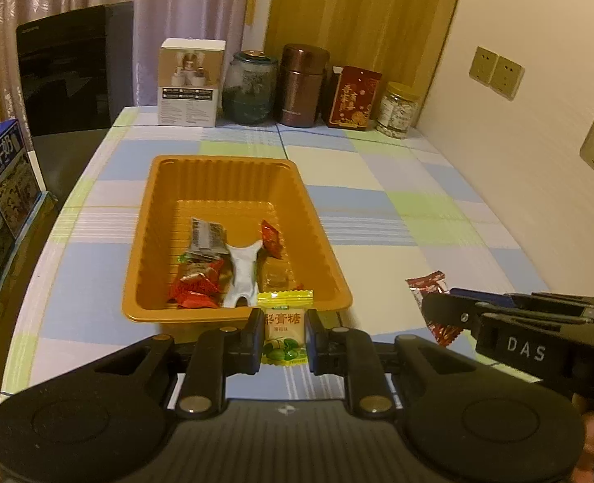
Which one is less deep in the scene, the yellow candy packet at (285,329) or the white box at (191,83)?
The yellow candy packet

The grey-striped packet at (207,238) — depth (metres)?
Approx. 0.356 m

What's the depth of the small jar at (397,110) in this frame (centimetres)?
Approx. 73.2 cm

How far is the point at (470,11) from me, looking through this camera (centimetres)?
Approx. 55.8 cm

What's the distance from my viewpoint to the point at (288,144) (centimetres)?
Approx. 64.0 cm

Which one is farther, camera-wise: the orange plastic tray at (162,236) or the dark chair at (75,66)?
The dark chair

